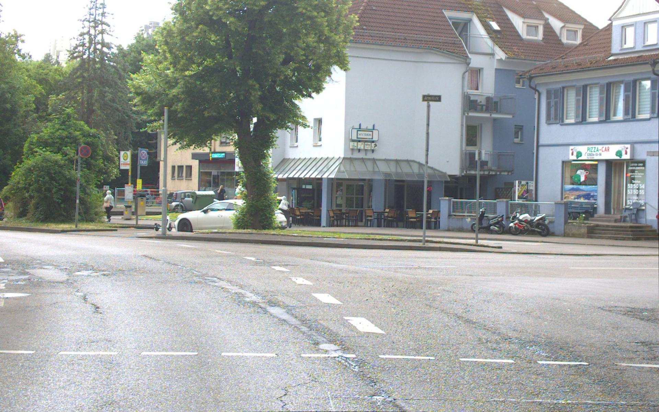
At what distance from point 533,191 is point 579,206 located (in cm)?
503

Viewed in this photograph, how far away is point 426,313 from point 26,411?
302 inches

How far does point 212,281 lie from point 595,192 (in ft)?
117

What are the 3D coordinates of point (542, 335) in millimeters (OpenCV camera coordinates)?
(2354, 1452, 12862)

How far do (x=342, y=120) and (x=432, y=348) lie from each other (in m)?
46.5

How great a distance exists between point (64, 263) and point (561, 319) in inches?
435

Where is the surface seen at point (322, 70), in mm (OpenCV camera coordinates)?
(-174, -4401, 39592)

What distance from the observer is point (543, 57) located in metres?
60.2

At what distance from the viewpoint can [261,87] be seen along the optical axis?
120ft

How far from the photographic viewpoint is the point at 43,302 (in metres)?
15.1

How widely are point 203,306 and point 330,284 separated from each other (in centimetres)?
436

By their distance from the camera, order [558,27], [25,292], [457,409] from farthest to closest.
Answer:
[558,27], [25,292], [457,409]

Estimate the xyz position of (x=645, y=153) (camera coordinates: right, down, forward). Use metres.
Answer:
(13.19, -1.99, 48.81)

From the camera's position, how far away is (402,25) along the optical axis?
192ft

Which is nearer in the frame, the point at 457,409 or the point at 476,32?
the point at 457,409

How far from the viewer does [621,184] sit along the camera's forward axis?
166ft

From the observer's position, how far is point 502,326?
44.8ft

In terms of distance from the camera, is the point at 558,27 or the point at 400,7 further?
the point at 558,27

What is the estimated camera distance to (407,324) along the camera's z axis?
523 inches

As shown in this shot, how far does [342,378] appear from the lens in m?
9.33

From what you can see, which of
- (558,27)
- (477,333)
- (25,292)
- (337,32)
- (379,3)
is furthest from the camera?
(558,27)

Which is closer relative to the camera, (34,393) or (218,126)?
(34,393)

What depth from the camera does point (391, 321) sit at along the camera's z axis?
13605 millimetres
